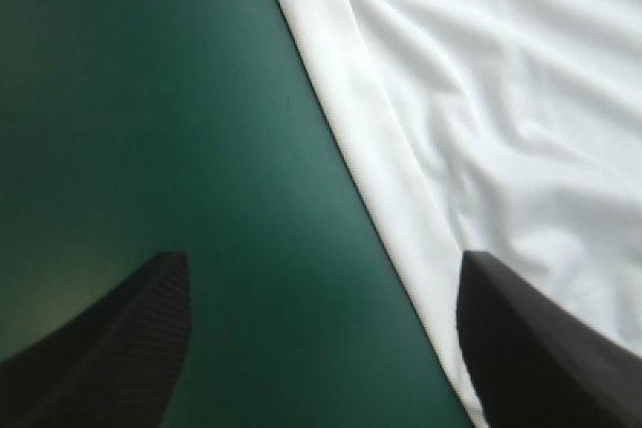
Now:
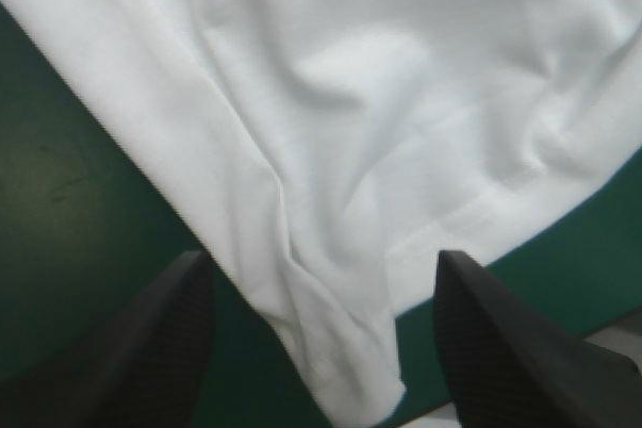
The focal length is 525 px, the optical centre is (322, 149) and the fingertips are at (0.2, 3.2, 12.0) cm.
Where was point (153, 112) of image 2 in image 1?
[422, 256]
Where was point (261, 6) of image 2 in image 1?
[495, 207]
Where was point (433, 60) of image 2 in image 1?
[587, 254]
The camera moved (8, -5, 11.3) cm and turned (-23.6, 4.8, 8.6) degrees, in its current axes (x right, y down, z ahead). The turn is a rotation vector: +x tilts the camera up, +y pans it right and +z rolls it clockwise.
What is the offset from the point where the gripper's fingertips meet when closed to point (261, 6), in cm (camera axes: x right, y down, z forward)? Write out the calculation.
Match in image 1: (495, 207)
Lens distortion: small
Corrected for the turn = (495, 207) rotated by (23.6, -4.8, -8.6) degrees = (445, -37)
Disparity in x = 445 - 261 = 184 px
Pixels from centre = 445 - 322 = 123 px
Depth = (focal length * move right - pixels from centre * move ahead) / disparity = (525 * 8 - 123 * 11.3) / 184 = (4200 - 1389.9) / 184 = 2810.1 / 184 = 15.3 cm
Right of the camera = (x - centre x) * depth / focal length = (261 - 322) * 15.3 / 525 = -1.8 cm
Down from the camera = (y - centre y) * depth / focal length = (6 - 149) * 15.3 / 525 = -4.2 cm
From the fingertips = (right, down, depth) - fingertips = (-1.8, -4.2, 15.3) - (0.2, 3.2, 12.0) = (-2.0, -7.4, 3.3) cm
Between the fingers? no
